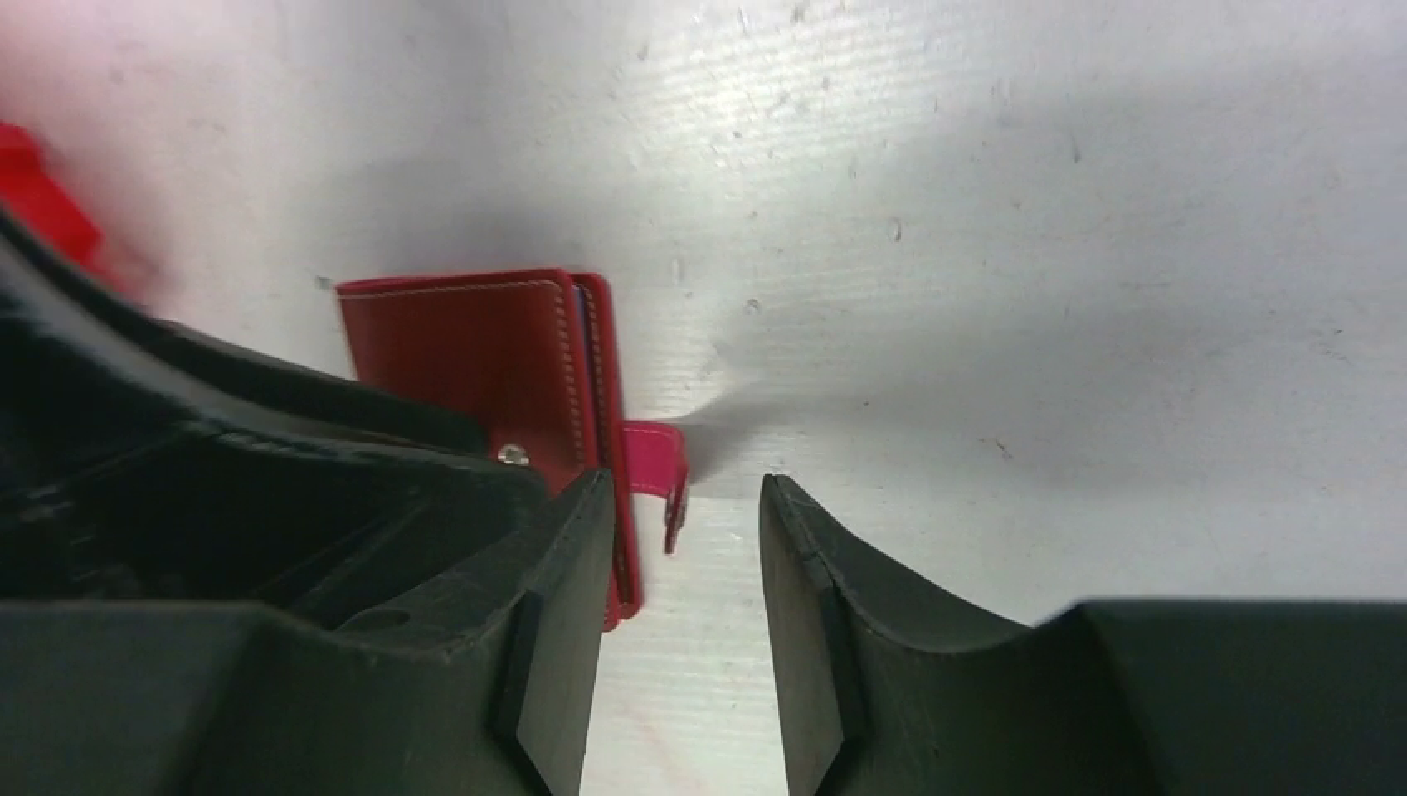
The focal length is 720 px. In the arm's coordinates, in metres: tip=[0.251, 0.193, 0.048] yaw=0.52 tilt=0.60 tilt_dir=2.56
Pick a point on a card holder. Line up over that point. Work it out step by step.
Card holder: at (485, 344)
Going straight down, the gripper lands at: (736, 411)
Offset right in the image ≈ -0.067 m
Offset up in the image ≈ 0.016 m
Image right, in the arm's axes = (cos(yaw), sin(yaw)) = (cos(0.52), sin(0.52)) = (0.868, 0.497)
Image up, in the arm's axes = (-sin(yaw), cos(yaw)) = (-0.497, 0.868)
Move = offset right · image right + offset up · image up = -0.067 · (0.868, 0.497) + 0.016 · (-0.497, 0.868) = (-0.066, -0.019) m
Goal = tip + move = (0.251, 0.193) + (-0.066, -0.019) = (0.185, 0.174) m
Length of the move = √((-0.066)² + (-0.019)²) = 0.069 m
Already lined up (within 0.02 m)? 0.069 ≥ 0.02, so no
